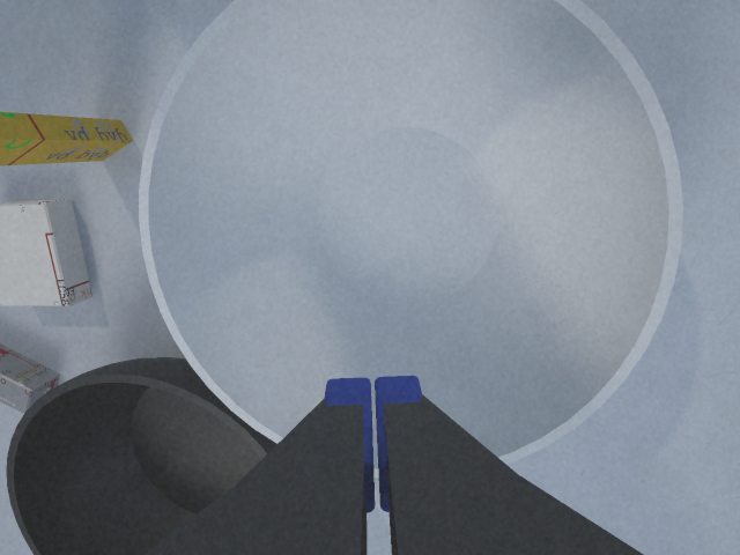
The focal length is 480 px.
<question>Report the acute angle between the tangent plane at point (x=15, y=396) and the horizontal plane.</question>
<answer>About 0 deg</answer>
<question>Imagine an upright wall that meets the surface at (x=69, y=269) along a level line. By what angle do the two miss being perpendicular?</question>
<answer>About 90 deg</answer>
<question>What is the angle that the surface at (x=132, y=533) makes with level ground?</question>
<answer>About 63 deg</answer>
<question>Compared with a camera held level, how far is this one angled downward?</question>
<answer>About 72 deg</answer>
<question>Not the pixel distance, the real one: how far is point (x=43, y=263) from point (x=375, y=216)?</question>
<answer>About 16 centimeters</answer>
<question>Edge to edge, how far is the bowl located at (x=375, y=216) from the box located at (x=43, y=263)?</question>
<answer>About 9 centimeters</answer>
